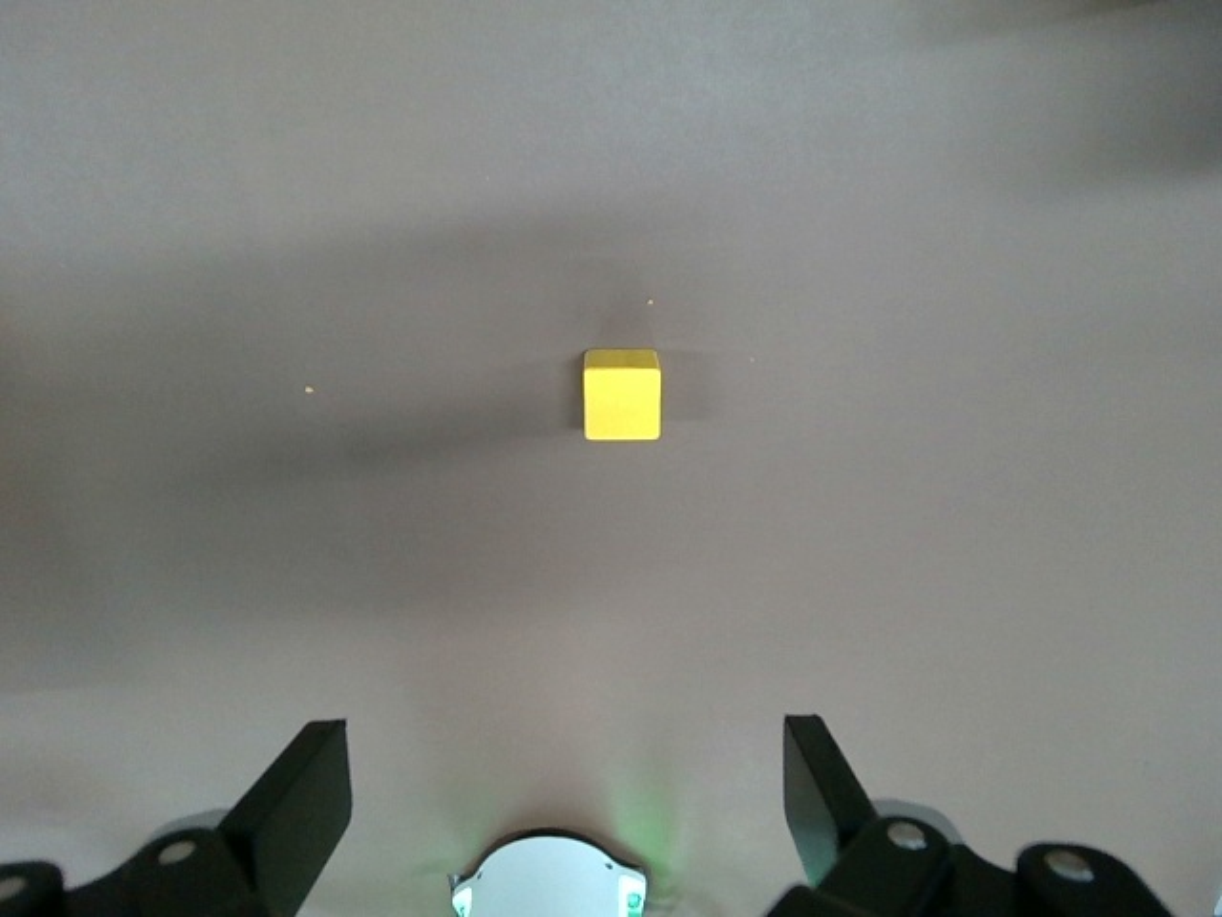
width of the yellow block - 4.8 centimeters.
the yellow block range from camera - 47.6 centimeters.
